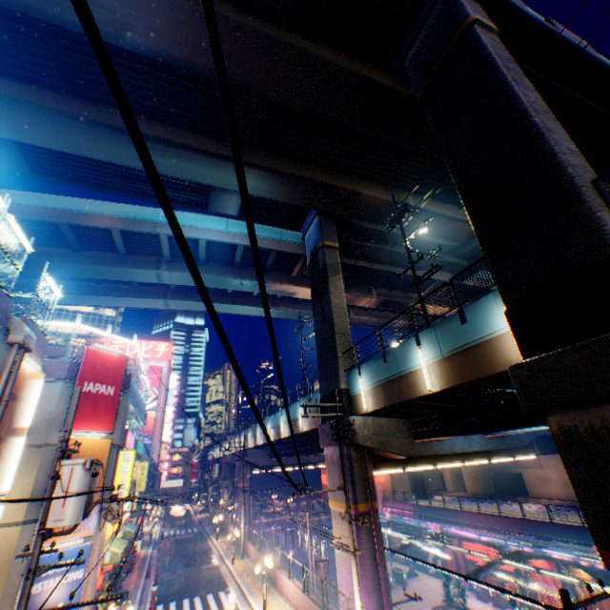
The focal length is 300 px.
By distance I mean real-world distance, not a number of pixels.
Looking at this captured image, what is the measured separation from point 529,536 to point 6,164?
151 ft

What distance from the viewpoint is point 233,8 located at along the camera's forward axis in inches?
537

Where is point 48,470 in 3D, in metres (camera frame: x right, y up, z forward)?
(-11.88, -7.65, 14.10)

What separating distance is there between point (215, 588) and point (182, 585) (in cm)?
297

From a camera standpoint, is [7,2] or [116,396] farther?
[116,396]

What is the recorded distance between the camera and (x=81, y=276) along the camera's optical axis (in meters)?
27.0

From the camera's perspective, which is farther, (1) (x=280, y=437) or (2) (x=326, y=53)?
(1) (x=280, y=437)

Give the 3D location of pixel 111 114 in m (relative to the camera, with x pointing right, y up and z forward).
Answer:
(-10.84, 10.63, 17.05)

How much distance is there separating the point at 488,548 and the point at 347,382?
2743cm

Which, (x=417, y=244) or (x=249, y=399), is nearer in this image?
(x=249, y=399)

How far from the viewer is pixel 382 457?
710 inches

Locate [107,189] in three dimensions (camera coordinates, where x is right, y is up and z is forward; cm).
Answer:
(-1450, 849, 2236)

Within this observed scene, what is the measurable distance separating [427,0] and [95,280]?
3265 cm

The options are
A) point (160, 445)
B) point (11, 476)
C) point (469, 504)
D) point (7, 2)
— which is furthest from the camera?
point (160, 445)

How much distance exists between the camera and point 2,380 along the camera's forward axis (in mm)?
9828

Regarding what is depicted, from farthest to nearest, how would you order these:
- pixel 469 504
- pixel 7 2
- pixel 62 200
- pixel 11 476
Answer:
pixel 469 504, pixel 62 200, pixel 7 2, pixel 11 476

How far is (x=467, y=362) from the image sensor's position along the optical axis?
10953 millimetres

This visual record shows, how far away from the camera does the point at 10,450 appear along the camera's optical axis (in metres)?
10.9

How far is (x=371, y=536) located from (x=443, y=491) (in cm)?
5538

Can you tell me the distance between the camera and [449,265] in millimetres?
29859

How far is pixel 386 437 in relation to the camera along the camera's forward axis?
17094 mm

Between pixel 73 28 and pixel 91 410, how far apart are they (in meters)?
17.8

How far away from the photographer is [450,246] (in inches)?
1113
